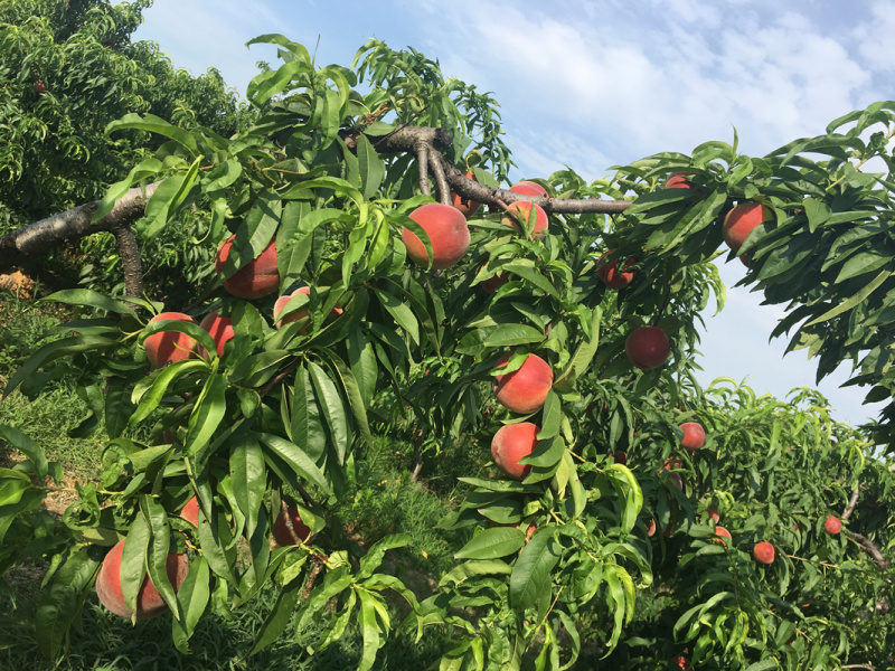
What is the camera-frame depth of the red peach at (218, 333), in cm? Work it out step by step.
Opposite edges: (217, 312), (217, 354)
Physical size across the view ≈ 7.5 cm
Apparent size = 354 - 312 = 42 px
Focal length ≈ 620 px
Depth = focal length * physical size / apparent size = 620 * 7.5 / 42 = 110.7 cm
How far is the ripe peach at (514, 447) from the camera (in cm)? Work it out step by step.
Opposite edges: (515, 423), (515, 478)
Physical size across the view ≈ 11.1 cm
Apparent size = 478 - 423 = 55 px
Depth = focal length * physical size / apparent size = 620 * 11.1 / 55 = 125.1 cm
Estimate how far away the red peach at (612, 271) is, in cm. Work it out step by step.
Opposite edges: (614, 249), (614, 289)
Physical size across the view ≈ 11.1 cm
Apparent size = 289 - 249 = 40 px
Depth = focal length * physical size / apparent size = 620 * 11.1 / 40 = 172.1 cm
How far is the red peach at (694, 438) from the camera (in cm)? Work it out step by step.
Opposite edges: (692, 421), (692, 450)
Physical size across the view ≈ 12.9 cm
Apparent size = 450 - 421 = 29 px
Depth = focal length * physical size / apparent size = 620 * 12.9 / 29 = 275.8 cm
